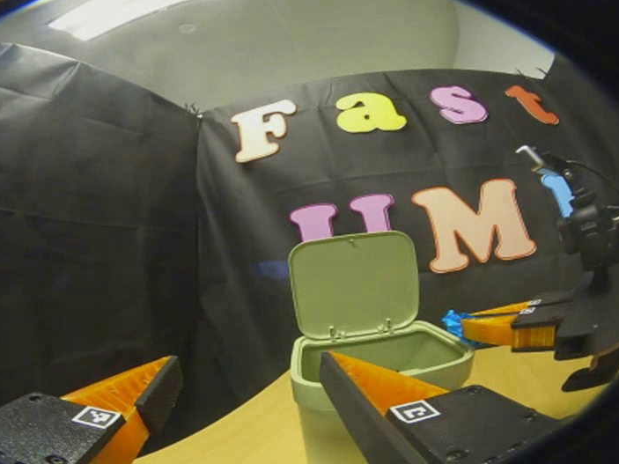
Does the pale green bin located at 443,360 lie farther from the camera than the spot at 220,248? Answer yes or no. no
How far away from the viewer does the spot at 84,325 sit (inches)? 17.9
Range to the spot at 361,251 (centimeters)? 41.0
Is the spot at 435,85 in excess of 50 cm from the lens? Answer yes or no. yes
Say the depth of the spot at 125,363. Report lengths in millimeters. 524
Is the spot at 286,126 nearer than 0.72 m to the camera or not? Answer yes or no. no
